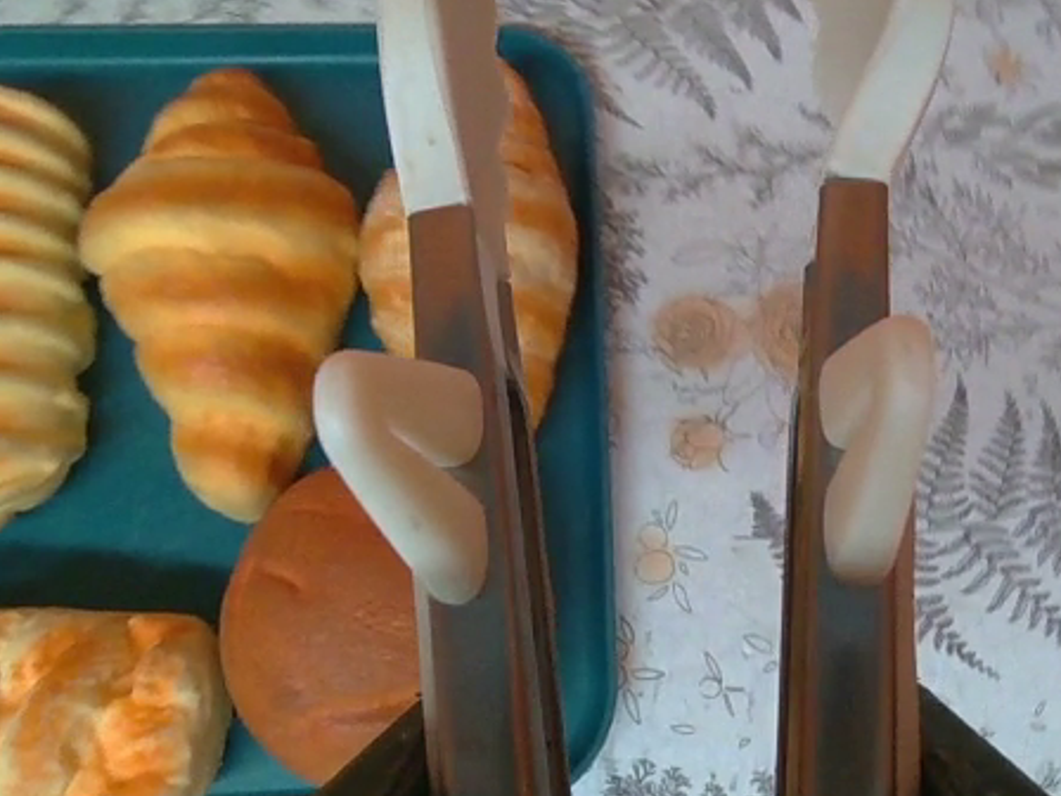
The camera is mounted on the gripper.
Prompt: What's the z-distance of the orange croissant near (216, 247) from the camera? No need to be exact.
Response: roughly 27 centimeters

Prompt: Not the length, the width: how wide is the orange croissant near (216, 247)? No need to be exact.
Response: roughly 7 centimeters

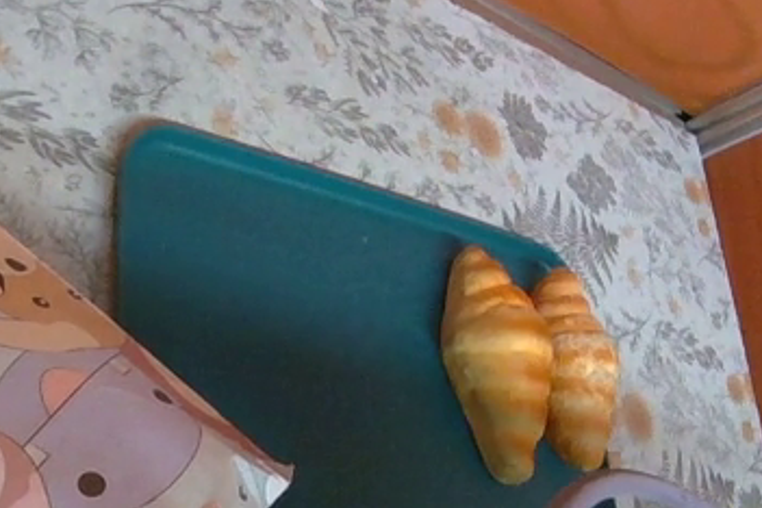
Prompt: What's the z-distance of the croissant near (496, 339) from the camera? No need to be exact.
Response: roughly 51 centimeters

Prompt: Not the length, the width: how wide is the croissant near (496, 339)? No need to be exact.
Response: roughly 7 centimeters

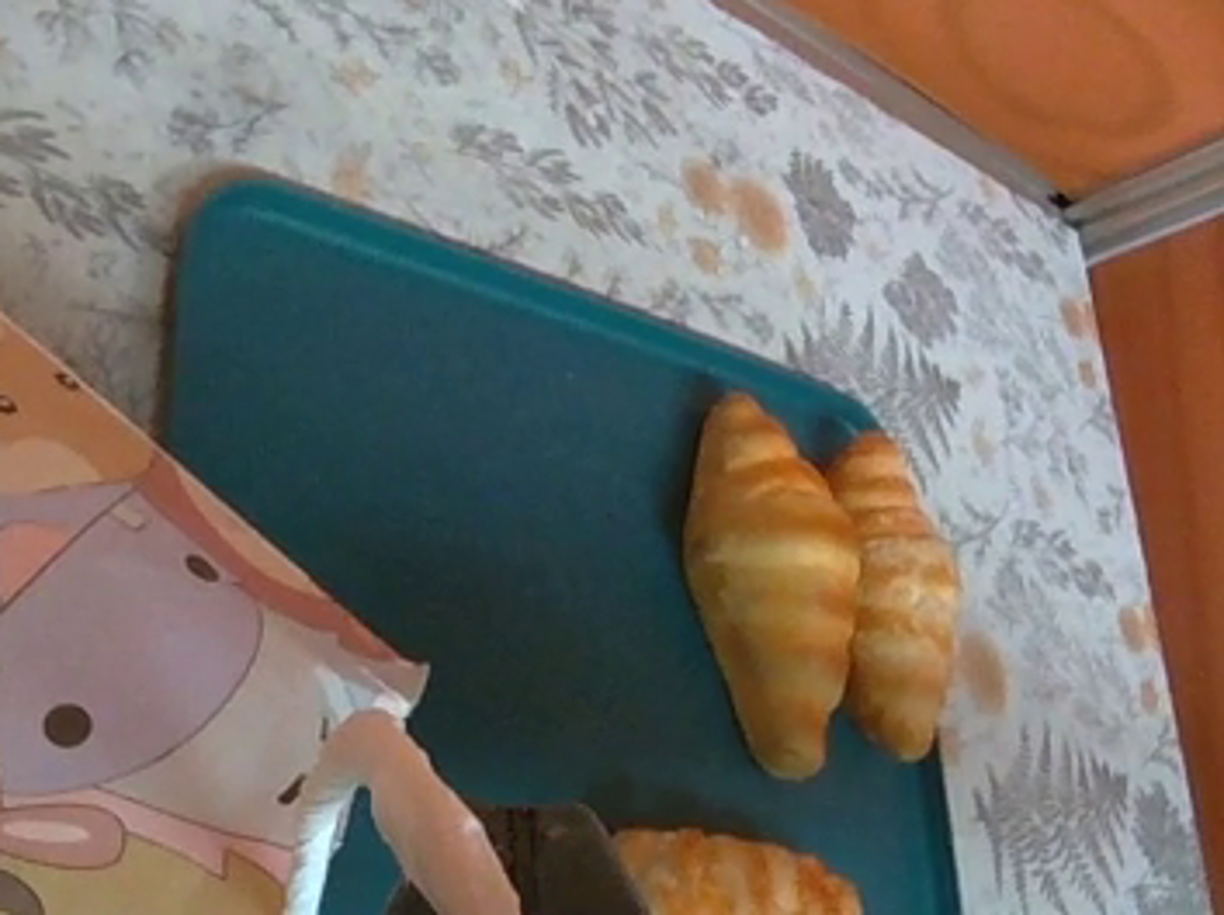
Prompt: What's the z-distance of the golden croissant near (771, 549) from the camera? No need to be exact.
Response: roughly 51 centimeters

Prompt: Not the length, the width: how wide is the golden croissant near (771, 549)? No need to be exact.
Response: roughly 7 centimeters

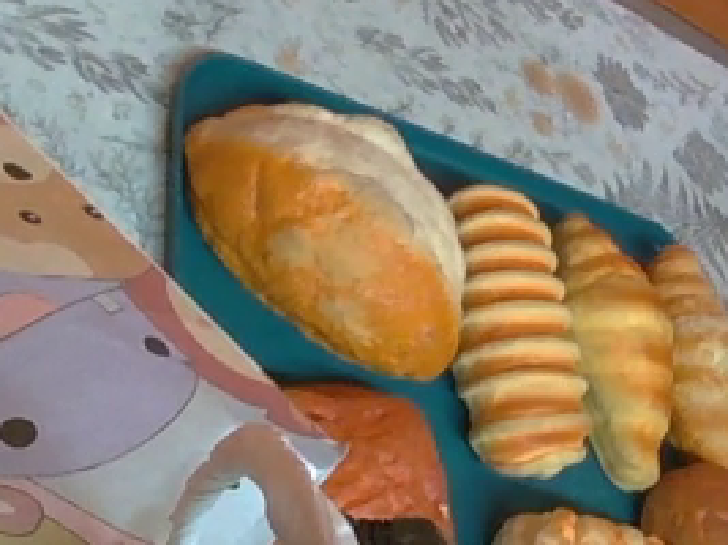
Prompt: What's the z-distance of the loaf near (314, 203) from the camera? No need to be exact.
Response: roughly 43 centimeters

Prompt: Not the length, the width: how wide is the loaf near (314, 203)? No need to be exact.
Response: roughly 9 centimeters

